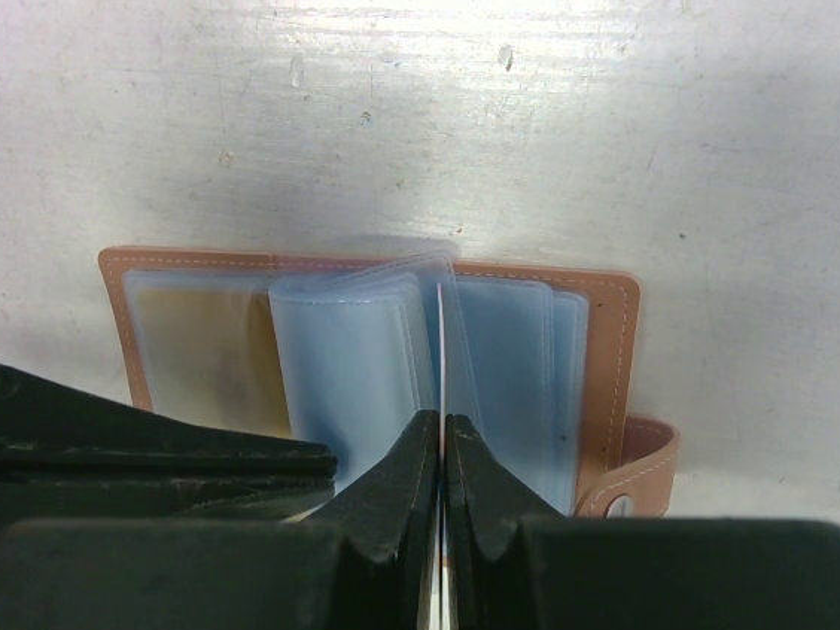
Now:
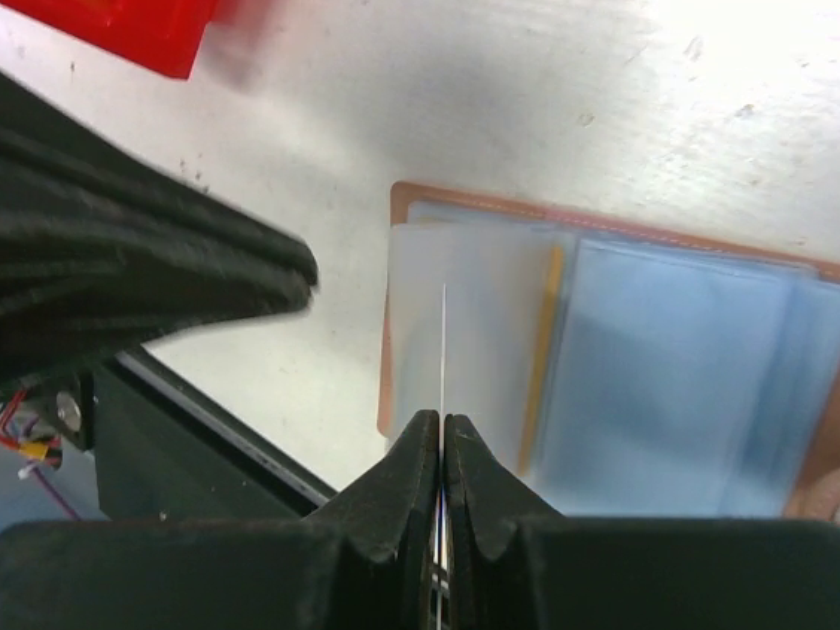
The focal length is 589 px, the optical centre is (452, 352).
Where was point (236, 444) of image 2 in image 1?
hidden
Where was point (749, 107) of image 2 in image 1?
[367, 114]
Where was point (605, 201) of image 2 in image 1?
[276, 238]
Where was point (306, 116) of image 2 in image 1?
out of view
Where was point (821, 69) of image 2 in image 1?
[412, 65]
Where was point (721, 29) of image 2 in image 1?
[312, 44]
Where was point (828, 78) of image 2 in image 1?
[421, 72]
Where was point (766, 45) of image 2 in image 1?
[357, 52]
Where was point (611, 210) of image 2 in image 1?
[285, 245]
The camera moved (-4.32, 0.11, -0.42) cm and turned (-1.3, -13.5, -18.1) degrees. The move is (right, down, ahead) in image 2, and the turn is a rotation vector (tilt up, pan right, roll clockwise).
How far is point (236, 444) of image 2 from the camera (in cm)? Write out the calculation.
Match in image 1: hidden, so can't triangulate
Depth ≈ 32.5 cm
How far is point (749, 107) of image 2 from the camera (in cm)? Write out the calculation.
Match in image 1: (367, 114)
Lens distortion: small
With the camera's turn undone = (367, 114) rotated by (1.3, 13.5, 18.1) degrees = (586, 103)
Parallax in x = 586 - 749 = -163 px
Pixels from centre = 586 - 452 = 134 px
Depth = (focal length × move right - pixels from centre × move ahead) / parallax = (589 × (-4.32) - 134 × (-0.42)) / (-163) = (-2544.48 - (-56.28)) / (-163) = -2488.2 / (-163) = 15.3 cm
